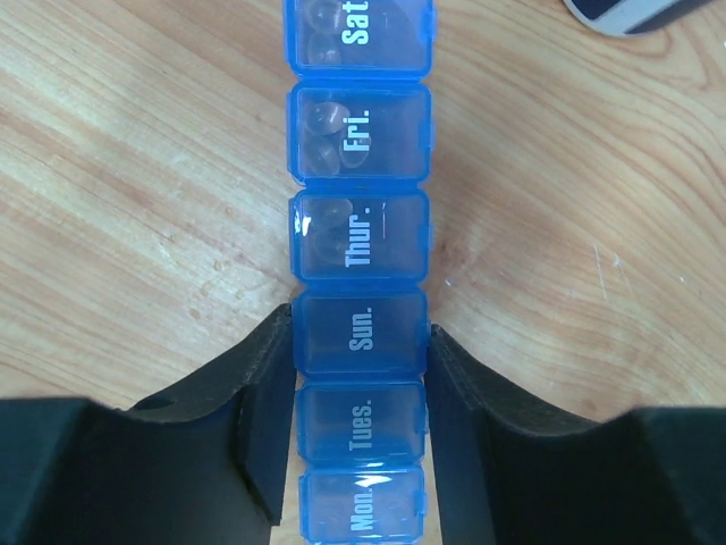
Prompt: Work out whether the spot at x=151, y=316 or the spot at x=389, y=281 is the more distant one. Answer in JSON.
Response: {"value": "spot at x=151, y=316"}

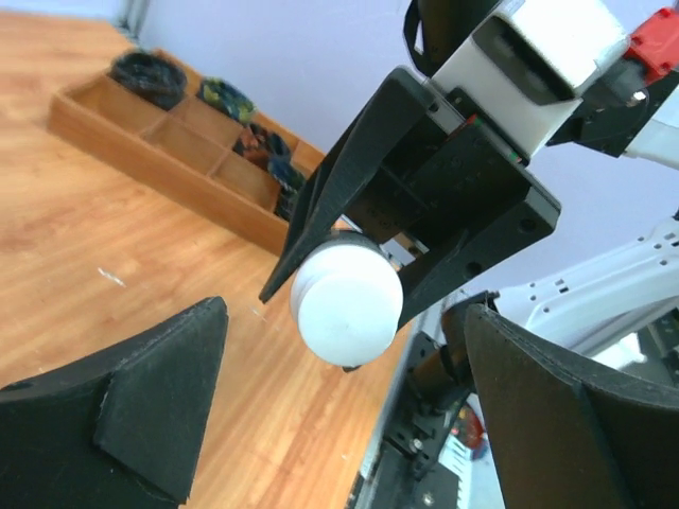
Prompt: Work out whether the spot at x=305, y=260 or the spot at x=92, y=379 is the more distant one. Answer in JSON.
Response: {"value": "spot at x=305, y=260"}

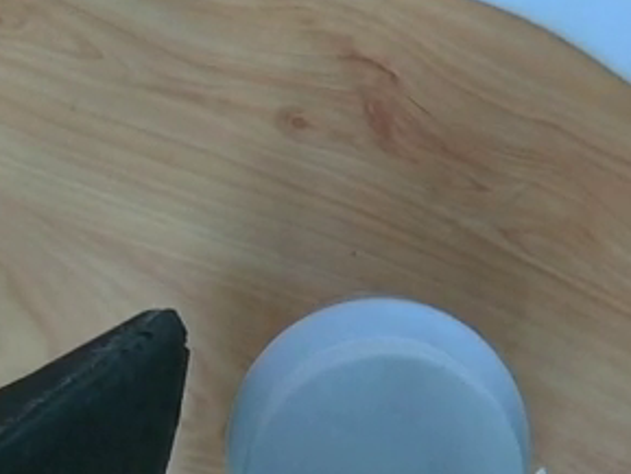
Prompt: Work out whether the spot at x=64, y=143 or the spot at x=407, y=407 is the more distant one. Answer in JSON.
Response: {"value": "spot at x=64, y=143"}

